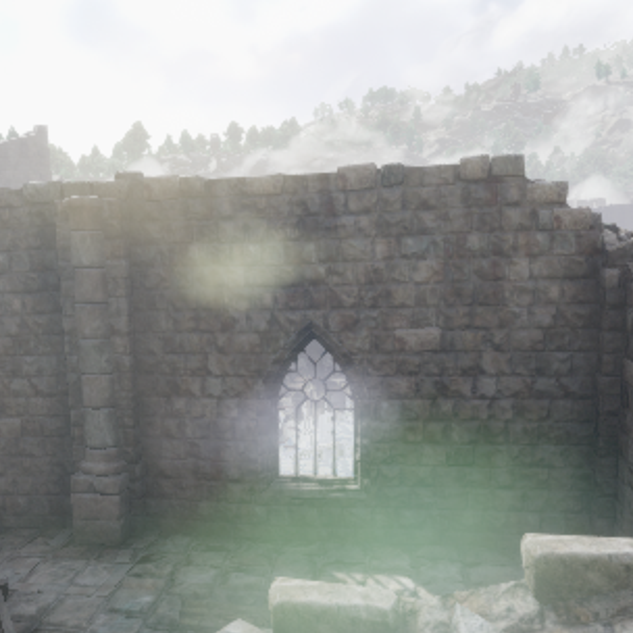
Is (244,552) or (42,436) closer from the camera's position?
(244,552)

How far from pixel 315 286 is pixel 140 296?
3354 mm

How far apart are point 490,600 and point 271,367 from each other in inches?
372

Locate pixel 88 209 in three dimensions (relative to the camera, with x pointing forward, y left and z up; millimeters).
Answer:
(11688, 4098, 1902)

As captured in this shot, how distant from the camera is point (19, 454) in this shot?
1314 cm

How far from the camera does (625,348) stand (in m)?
11.4

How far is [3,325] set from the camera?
504 inches

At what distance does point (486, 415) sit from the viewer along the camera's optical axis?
12.1m

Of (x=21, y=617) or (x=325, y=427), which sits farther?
(x=325, y=427)

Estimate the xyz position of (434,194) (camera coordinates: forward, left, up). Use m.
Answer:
(11.75, -1.99, 2.08)

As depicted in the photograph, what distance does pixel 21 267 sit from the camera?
12.6 meters

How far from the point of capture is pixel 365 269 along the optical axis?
1201 cm

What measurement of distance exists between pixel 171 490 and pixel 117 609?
9.65ft

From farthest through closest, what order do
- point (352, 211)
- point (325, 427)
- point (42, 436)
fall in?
point (325, 427)
point (42, 436)
point (352, 211)

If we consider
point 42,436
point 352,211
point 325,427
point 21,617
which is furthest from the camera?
point 325,427

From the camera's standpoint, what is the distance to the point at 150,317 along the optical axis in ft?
41.1

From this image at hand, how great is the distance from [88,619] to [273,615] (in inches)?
328

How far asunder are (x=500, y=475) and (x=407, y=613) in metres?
9.65

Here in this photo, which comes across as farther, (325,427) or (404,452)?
(325,427)

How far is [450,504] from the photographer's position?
12346mm

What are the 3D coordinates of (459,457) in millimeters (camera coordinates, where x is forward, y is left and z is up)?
(12183, -2535, -2556)

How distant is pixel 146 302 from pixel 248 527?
4.78 meters

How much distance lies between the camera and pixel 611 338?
11.5 meters
